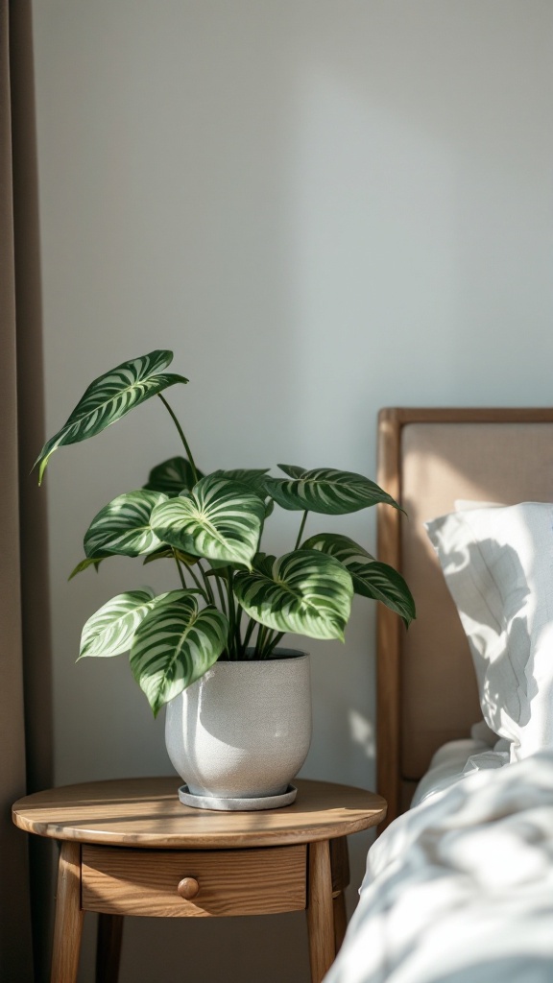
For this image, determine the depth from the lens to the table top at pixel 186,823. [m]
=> About 1.845 meters.
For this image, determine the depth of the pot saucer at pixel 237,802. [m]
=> About 1.898 meters.
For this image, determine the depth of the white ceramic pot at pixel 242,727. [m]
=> About 1.876 meters.
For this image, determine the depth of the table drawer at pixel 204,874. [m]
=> About 1.820 meters.
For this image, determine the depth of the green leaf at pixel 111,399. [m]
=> About 1.867 meters.
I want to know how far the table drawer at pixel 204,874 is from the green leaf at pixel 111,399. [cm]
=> About 59.9 centimeters.
